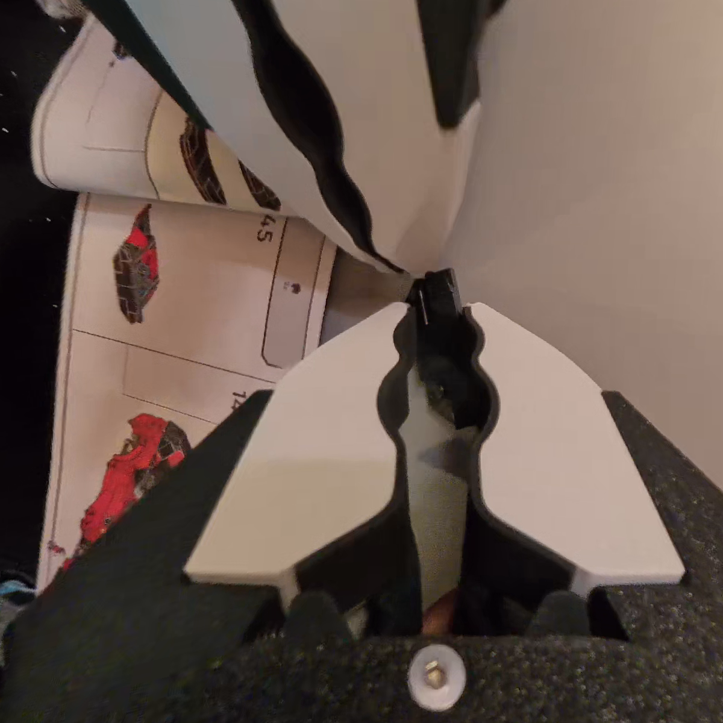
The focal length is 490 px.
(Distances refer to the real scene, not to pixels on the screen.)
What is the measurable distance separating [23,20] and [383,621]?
30.7 centimetres

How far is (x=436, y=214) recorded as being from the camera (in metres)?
0.105

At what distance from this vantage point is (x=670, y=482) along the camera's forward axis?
6.9cm

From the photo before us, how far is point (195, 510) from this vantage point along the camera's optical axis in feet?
0.254

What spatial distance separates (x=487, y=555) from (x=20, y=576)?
0.593m

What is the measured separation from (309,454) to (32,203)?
0.222 m

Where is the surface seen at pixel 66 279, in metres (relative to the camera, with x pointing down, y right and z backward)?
(-0.035, -0.118, -0.226)

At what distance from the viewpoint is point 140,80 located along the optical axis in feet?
0.593

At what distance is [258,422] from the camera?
0.301ft

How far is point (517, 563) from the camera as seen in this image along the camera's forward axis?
6.8 centimetres

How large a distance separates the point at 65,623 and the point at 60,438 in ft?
0.622

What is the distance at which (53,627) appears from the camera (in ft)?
0.216

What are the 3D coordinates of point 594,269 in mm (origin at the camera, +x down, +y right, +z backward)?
(-26, 65, -124)

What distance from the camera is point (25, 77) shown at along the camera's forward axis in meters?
0.247

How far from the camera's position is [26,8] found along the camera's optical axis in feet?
0.846

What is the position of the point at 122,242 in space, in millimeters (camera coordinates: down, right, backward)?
(-48, -90, -210)
